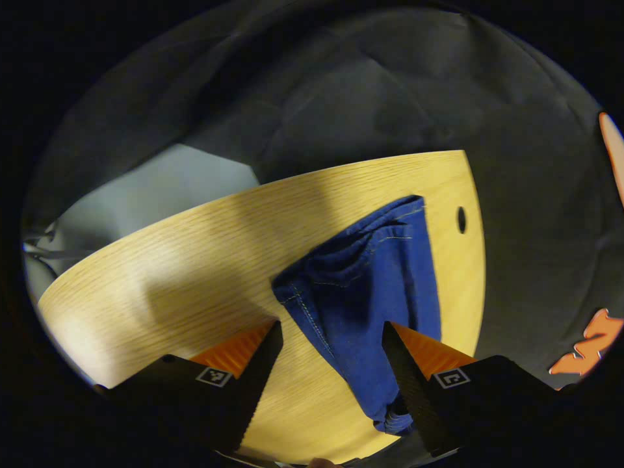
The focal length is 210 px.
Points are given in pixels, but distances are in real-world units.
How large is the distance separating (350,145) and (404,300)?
1.732 feet

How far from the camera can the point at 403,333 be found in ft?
0.354

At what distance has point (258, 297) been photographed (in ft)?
0.412

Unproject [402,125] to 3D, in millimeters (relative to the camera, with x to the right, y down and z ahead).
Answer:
(212, -305, 412)

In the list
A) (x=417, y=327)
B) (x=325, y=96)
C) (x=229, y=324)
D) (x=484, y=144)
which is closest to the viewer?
(x=229, y=324)

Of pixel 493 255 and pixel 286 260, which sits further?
pixel 493 255

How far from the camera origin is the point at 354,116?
447mm

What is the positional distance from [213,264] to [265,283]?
36 millimetres

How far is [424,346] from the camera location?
88mm

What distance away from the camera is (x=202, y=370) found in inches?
2.47

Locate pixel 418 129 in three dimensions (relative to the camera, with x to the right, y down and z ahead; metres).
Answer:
(0.249, -0.292, 0.398)

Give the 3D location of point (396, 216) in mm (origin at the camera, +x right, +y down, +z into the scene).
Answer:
(80, -20, 184)

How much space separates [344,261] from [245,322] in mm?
86

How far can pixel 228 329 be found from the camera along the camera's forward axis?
11.3 centimetres

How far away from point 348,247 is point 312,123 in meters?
0.525

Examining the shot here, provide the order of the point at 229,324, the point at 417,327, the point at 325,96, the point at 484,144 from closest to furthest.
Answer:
the point at 229,324, the point at 417,327, the point at 484,144, the point at 325,96

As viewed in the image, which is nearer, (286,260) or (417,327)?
(286,260)

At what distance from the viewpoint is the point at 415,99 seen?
328 millimetres

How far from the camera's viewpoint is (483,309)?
407 mm

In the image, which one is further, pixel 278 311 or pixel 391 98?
pixel 391 98

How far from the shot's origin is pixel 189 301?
103 millimetres

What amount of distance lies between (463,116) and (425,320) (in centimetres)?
45.8

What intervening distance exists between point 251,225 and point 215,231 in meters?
0.023
